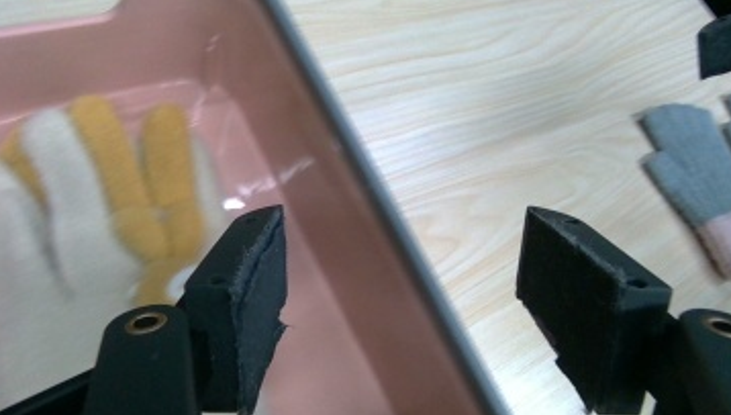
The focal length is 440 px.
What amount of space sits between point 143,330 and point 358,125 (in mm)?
238

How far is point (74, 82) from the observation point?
221 mm

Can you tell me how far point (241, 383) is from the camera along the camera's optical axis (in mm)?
74

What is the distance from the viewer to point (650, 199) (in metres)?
0.35

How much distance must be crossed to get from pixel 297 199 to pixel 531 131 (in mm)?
199

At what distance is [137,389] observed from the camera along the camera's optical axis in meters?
0.05

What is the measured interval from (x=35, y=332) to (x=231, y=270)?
5.05 inches

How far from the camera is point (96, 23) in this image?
0.656 feet

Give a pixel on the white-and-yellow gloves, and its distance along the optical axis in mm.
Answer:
[86, 201], 189 mm

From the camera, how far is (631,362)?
71 millimetres

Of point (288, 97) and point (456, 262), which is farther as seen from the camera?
point (456, 262)

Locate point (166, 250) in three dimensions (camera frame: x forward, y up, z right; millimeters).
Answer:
(186, -18, -84)

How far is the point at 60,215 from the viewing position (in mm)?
185

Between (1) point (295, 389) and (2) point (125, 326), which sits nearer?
(2) point (125, 326)

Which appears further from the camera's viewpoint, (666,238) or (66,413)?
(666,238)

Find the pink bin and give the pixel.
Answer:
(382, 242)

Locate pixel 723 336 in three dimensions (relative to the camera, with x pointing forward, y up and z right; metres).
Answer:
(0.060, -0.018, 0.049)

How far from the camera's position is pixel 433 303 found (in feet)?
0.54

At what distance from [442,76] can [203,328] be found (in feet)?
0.97
